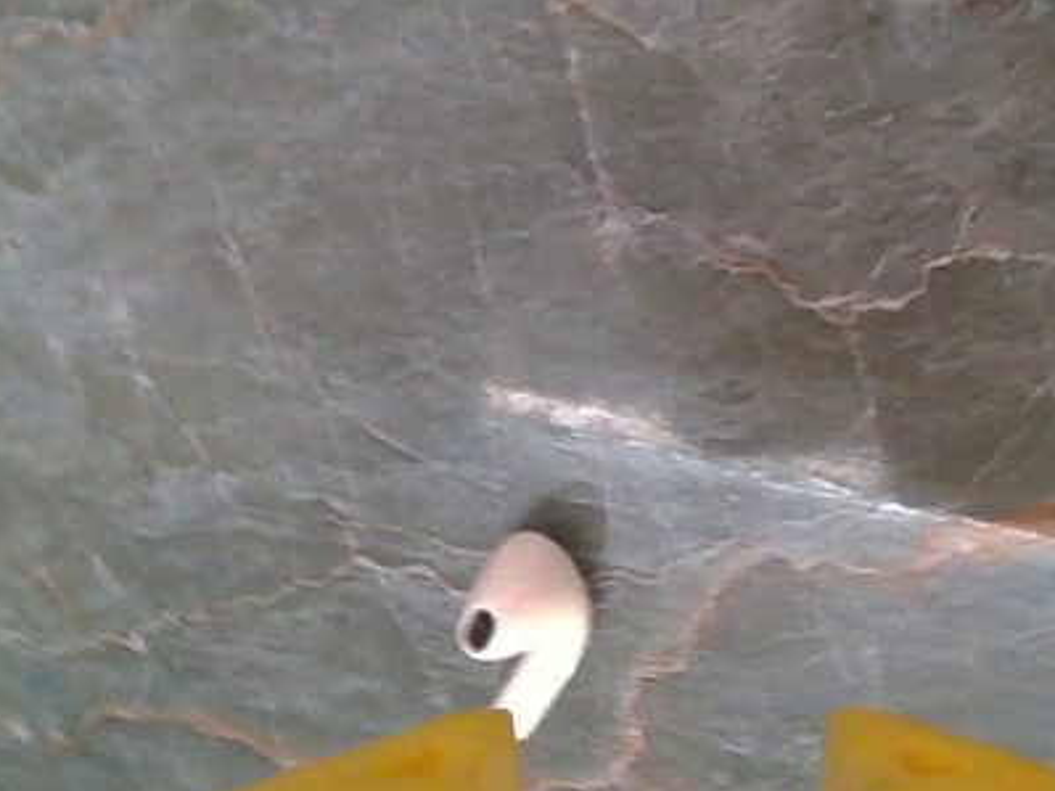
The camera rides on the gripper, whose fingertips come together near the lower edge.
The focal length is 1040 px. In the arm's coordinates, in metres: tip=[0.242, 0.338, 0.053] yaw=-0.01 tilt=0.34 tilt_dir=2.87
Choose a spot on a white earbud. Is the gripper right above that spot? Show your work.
White earbud: pixel (530, 601)
Going straight down, the gripper lands at: (762, 567)
Error right in the picture ≈ -0.025 m
Error up in the picture ≈ -0.002 m
Picture right, in the arm's axes = (cos(yaw), sin(yaw)) = (cos(-0.01), sin(-0.01)) = (1.000, -0.010)
Picture up, in the arm's axes = (-sin(yaw), cos(yaw)) = (0.010, 1.000)
Move = error right × picture right + error up × picture up = -0.025 × (1.000, -0.010) + (-0.002) × (0.010, 1.000) = (-0.025, -0.002) m
Target = tip + move = (0.242, 0.338) + (-0.025, -0.002) = (0.217, 0.336) m
Distance to move = √((-0.025)² + (-0.002)²) = 0.025 m
Lined up (within 0.02 m)? 0.025 ≥ 0.02, so no
